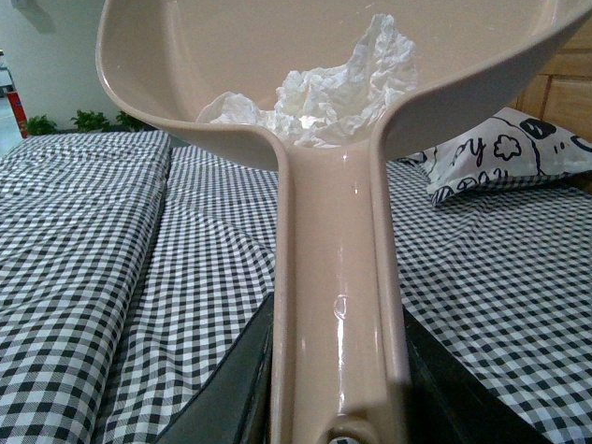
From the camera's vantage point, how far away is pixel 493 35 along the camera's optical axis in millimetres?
160

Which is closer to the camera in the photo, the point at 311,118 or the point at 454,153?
the point at 311,118

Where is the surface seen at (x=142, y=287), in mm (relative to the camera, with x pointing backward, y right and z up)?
(-623, -257, -110)

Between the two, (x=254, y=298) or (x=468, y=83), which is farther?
(x=254, y=298)

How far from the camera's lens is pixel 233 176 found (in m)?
1.161

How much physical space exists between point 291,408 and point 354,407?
0.041 ft

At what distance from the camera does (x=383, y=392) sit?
71mm

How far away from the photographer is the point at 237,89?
8.02 inches

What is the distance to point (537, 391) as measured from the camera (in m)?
0.404

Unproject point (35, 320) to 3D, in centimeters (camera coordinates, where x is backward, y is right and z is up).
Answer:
(-42.3, -30.0, -11.3)

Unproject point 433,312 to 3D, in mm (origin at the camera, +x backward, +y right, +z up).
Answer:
(-538, 199, -132)

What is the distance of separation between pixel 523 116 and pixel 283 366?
1071 mm

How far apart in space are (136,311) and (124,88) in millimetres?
465

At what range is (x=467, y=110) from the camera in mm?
108

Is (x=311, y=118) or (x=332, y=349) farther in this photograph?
(x=311, y=118)

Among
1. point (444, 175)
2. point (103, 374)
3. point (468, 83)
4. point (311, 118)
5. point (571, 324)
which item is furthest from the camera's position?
point (444, 175)

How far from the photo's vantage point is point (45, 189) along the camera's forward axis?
2.875 ft

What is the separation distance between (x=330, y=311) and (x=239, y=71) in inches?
6.52

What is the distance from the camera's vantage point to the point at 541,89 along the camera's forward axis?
98.9 cm

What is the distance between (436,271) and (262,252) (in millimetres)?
306

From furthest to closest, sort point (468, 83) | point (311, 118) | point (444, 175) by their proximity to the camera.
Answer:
point (444, 175) → point (311, 118) → point (468, 83)

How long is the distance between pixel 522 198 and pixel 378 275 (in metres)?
0.995

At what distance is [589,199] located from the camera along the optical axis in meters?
0.885
